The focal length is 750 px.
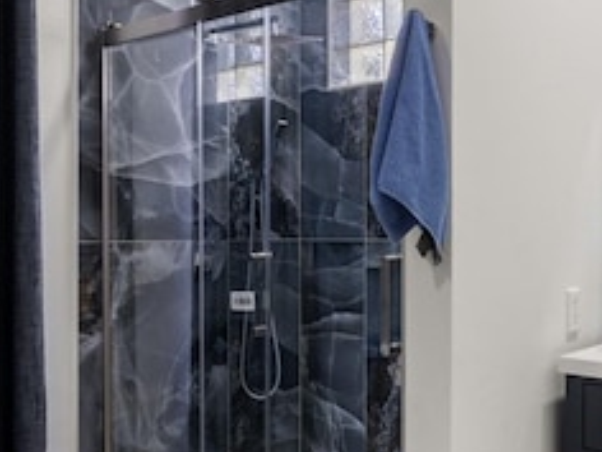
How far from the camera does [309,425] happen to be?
2899 mm

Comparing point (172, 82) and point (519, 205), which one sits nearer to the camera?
point (519, 205)

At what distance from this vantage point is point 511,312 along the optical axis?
1.71m

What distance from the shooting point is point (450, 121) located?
1.56 metres

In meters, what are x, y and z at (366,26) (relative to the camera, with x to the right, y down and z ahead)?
(0.24, -0.66, 2.56)

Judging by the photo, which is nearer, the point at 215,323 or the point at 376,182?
the point at 376,182

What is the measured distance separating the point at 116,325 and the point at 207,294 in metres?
0.31

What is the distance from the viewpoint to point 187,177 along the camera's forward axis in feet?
9.09

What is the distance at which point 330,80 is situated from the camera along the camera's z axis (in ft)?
9.09

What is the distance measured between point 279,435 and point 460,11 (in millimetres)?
1820

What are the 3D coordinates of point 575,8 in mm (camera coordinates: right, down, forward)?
(747, -589, 1959)

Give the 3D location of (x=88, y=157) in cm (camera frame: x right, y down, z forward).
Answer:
(-67, -22, 270)

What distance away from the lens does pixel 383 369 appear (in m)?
2.77

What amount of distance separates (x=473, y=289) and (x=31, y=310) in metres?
1.36

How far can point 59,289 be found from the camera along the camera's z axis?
8.58 ft

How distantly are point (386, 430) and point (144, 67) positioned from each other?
1529mm

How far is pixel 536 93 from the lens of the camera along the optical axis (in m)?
1.81

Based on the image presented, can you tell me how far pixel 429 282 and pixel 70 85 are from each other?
1.58m

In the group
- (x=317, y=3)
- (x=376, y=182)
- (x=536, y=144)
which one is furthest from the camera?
(x=317, y=3)

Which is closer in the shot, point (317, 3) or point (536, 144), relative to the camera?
point (536, 144)

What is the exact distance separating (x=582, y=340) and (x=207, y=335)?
4.40 ft

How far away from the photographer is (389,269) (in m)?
2.50

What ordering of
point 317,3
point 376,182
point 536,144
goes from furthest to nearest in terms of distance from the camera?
point 317,3 > point 536,144 > point 376,182
